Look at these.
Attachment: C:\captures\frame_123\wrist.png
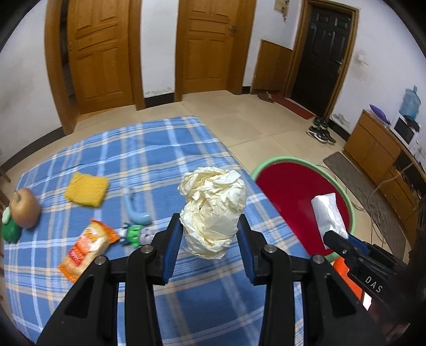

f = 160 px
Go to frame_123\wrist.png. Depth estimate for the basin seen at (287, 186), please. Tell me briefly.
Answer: Around 38.9 cm.
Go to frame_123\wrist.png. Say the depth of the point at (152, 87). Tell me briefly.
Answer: Roughly 147.4 cm from the viewpoint.
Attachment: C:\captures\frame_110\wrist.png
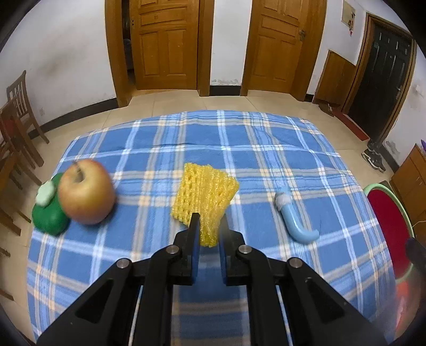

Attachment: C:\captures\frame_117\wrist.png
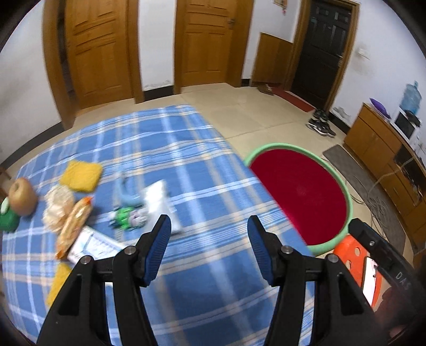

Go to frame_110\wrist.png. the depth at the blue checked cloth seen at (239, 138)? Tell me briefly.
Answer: 25.1 cm, roughly.
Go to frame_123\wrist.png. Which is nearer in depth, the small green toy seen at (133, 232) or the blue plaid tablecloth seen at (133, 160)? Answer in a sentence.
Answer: The small green toy is closer.
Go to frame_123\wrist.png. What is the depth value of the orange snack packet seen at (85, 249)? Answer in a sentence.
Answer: It's roughly 13.9 cm from the lens.
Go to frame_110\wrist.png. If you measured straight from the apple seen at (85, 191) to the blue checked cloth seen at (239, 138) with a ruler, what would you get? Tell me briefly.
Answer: Approximately 22.2 cm.
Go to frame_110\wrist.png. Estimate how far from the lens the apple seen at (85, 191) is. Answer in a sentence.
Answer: The depth is 11.9 cm.
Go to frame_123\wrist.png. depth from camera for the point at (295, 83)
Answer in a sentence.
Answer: The point at (295, 83) sits about 221.8 cm away.
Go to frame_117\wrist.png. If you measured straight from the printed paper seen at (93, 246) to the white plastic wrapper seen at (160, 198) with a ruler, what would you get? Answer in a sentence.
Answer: The distance is about 10.2 cm.
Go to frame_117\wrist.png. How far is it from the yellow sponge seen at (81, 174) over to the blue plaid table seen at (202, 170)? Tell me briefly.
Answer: roughly 20.3 cm
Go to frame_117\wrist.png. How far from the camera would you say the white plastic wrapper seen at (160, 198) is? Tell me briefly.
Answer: Somewhere near 18.3 cm.
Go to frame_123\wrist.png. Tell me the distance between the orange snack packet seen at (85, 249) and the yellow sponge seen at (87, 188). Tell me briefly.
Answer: Close to 10.4 cm.
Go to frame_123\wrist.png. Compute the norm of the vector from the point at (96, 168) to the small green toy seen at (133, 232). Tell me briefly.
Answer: ~16.7 cm
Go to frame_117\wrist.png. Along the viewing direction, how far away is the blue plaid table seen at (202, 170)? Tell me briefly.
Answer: 25.1 cm.
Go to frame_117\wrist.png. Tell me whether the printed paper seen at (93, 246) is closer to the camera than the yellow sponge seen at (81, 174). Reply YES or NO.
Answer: YES
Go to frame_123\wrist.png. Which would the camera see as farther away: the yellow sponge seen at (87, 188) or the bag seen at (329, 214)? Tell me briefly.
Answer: the yellow sponge
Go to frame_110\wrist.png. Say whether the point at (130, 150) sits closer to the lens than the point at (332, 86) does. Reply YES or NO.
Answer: YES
